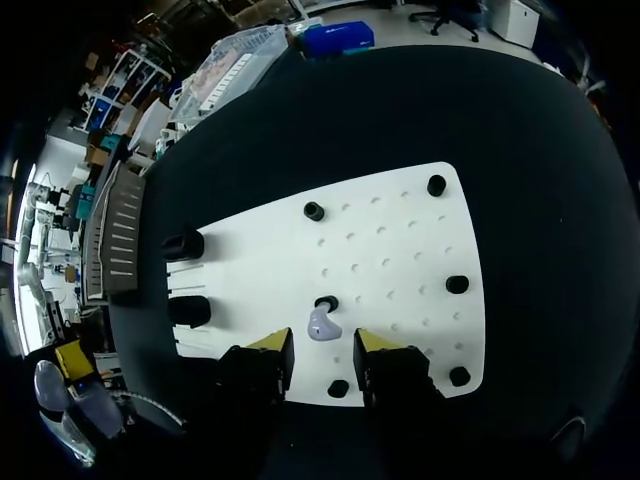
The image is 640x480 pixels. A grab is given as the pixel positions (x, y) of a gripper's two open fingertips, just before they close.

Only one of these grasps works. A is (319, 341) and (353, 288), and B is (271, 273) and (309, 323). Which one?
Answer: A

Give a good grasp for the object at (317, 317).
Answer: [[309, 272], [350, 357]]

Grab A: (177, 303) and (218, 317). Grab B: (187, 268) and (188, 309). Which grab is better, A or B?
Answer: A

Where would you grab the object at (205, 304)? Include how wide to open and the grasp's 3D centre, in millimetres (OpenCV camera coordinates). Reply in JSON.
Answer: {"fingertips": [[194, 283], [197, 333]], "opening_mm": 49, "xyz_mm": [-122, 55, 168]}

